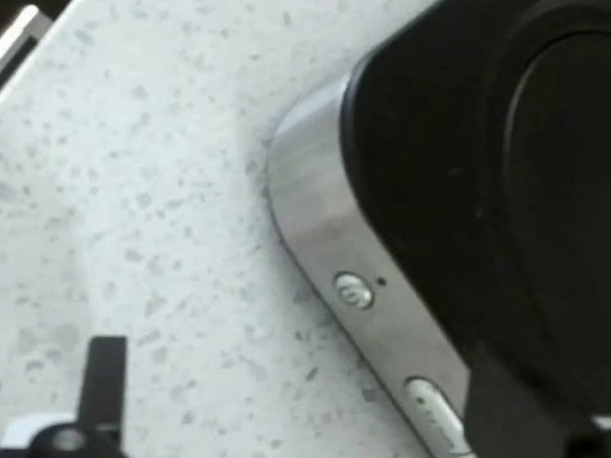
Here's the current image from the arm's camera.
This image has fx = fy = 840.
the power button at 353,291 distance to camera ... 19.7 centimeters
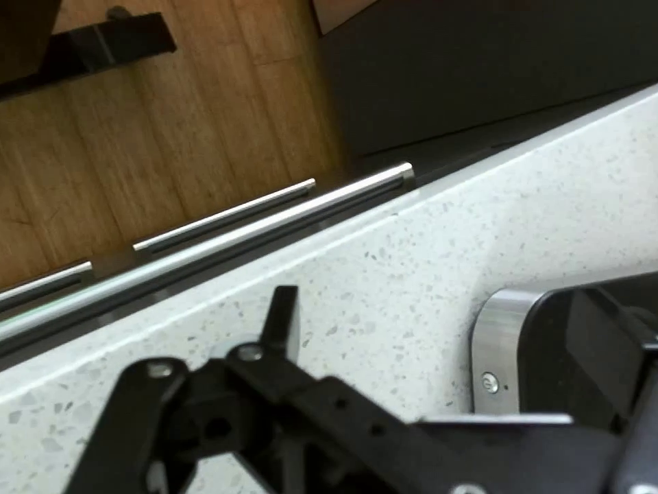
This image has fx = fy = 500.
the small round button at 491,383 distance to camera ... 23.2 centimeters
